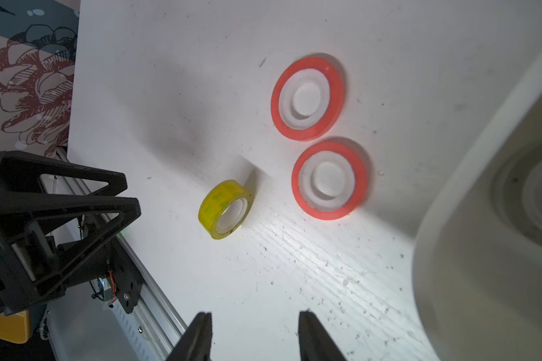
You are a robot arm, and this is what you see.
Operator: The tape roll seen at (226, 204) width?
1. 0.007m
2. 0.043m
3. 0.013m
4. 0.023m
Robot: 2
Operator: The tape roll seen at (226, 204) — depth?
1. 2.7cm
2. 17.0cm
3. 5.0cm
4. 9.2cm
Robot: 2
